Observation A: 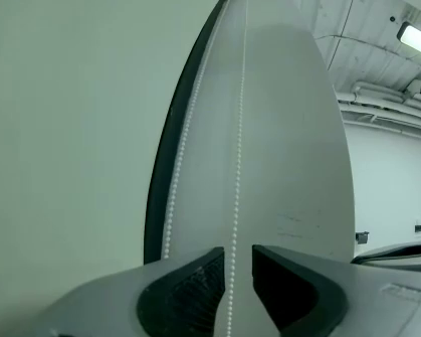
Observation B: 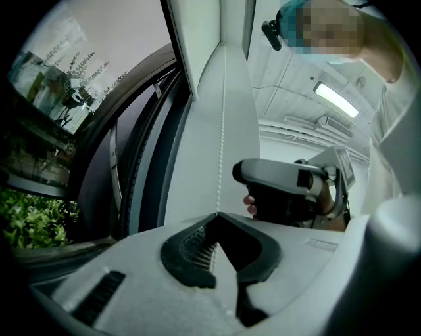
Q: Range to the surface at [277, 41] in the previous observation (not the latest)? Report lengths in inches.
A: approximately 9.0in
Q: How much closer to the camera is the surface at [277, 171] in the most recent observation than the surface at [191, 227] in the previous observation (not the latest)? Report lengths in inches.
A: 2.9in
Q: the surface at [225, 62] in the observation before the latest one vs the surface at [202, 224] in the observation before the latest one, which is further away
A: the surface at [225, 62] in the observation before the latest one
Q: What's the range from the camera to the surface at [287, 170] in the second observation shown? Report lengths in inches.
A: approximately 3.8in
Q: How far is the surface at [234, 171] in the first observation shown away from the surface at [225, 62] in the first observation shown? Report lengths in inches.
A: approximately 8.1in
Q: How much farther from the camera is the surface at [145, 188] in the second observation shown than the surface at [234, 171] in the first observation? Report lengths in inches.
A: 1.1in
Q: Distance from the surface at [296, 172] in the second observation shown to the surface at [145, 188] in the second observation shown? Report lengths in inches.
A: approximately 11.2in
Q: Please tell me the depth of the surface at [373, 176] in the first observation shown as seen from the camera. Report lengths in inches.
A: approximately 46.8in
